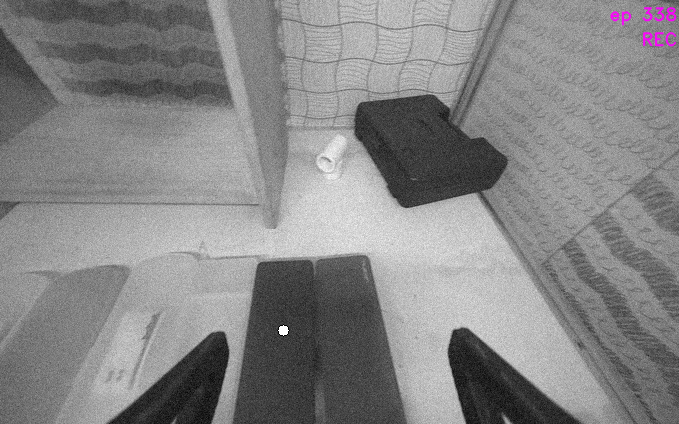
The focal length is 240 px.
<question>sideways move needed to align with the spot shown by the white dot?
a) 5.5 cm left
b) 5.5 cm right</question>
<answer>a</answer>
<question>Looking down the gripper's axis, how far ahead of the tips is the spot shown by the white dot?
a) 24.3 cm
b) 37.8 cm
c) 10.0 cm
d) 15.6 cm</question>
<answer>c</answer>
